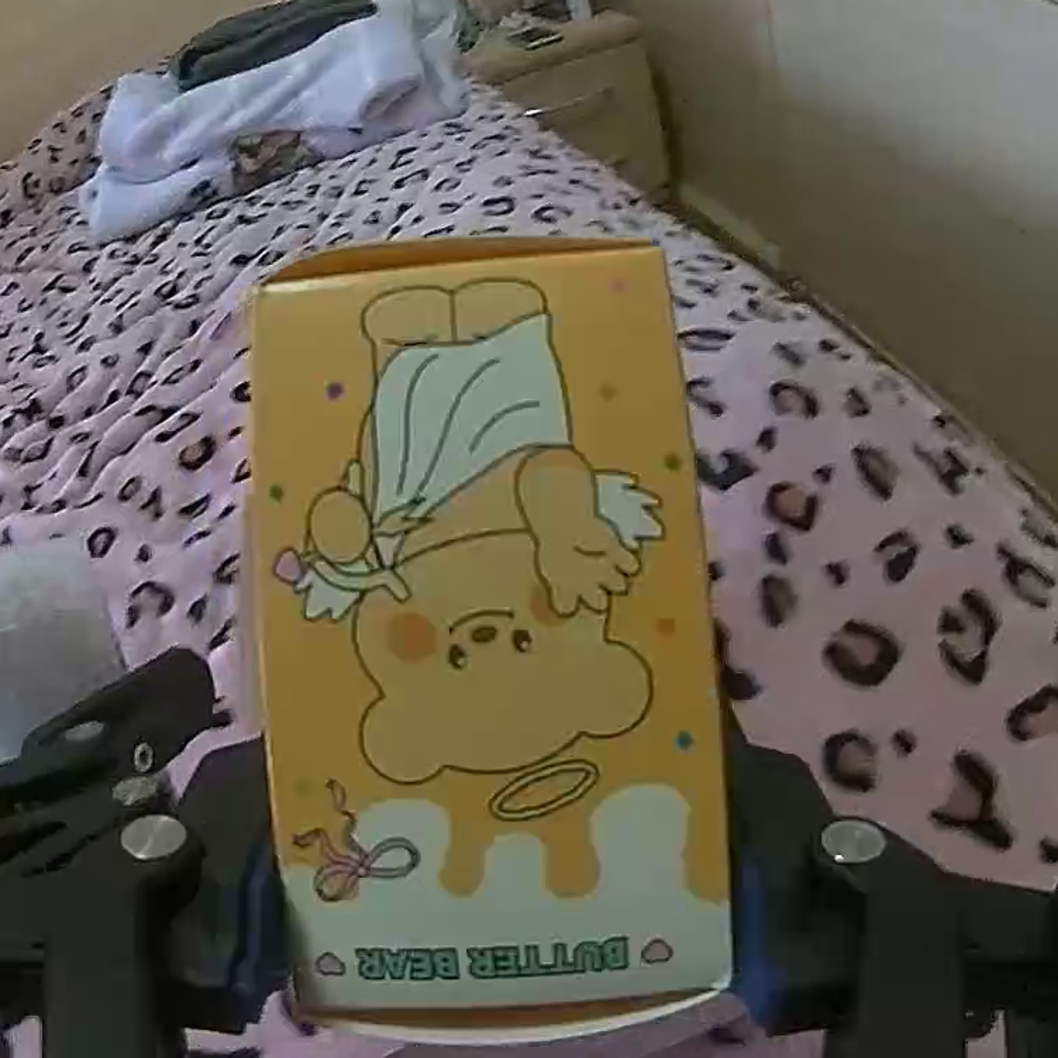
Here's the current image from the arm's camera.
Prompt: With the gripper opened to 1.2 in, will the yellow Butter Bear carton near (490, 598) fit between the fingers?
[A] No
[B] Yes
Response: A

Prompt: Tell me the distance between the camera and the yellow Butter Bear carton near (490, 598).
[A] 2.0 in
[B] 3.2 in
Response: B

